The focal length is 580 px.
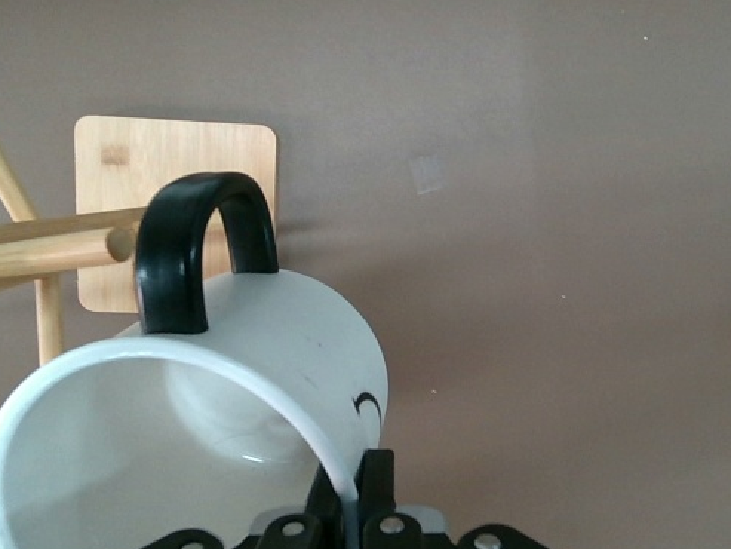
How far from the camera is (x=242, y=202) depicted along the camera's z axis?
172 mm

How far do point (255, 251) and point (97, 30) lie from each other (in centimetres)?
38.6

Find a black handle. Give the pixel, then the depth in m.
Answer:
(194,260), 0.138 m

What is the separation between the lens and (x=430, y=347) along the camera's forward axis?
50.9cm

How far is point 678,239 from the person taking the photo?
0.498 m

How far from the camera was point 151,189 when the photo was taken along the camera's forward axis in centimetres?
48.2

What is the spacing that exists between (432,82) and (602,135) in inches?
6.10

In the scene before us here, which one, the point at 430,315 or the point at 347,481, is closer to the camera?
the point at 347,481

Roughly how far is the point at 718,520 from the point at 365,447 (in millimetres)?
544

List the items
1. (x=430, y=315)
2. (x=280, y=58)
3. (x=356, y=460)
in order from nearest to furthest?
(x=356, y=460), (x=280, y=58), (x=430, y=315)

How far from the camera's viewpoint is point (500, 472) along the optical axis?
526mm

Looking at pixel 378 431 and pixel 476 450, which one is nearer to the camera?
pixel 378 431

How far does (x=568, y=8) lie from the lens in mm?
468

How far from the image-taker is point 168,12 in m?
0.466

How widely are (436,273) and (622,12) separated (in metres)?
0.271

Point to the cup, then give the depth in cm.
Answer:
(197, 453), 21.4 cm

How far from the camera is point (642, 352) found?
51.2cm

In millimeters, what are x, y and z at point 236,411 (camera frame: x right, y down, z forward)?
(-48, 51, 219)

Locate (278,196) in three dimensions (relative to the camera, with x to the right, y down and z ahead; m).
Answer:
(-0.074, -0.066, 0.489)
